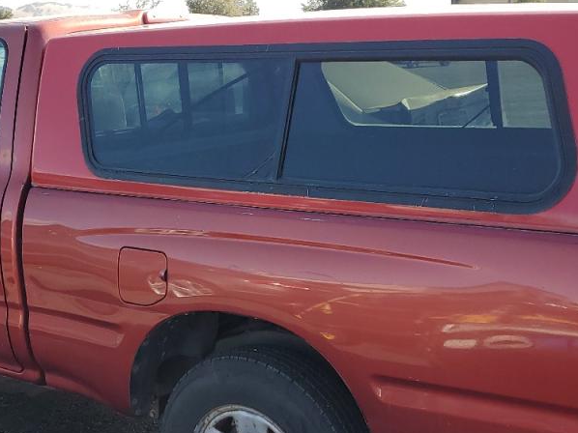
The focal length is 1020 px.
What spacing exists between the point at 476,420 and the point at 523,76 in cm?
100

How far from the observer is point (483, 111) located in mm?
3137

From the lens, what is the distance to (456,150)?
304 cm

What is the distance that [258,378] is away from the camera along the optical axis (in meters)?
3.28

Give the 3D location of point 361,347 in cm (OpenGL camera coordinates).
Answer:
(22, -40, -306)

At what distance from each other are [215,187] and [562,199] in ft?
3.88

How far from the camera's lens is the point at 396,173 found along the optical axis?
3.08 m

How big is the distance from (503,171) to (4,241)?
202 cm

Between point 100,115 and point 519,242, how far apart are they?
5.77 feet

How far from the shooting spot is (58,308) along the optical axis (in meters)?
3.86

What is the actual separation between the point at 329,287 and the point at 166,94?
1.09 metres

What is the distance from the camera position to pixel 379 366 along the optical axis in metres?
3.05

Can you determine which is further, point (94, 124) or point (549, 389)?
point (94, 124)

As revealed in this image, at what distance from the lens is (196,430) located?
11.4 ft

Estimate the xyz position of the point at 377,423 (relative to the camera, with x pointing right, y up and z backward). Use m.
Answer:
(0.27, -0.64, -3.11)

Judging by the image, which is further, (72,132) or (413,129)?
(72,132)

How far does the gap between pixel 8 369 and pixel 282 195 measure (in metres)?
1.66

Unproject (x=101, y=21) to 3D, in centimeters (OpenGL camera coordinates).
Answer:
(-79, 82, -434)

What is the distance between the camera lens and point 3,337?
13.5 ft

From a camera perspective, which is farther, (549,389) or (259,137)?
(259,137)

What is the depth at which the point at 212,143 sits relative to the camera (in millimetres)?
3569
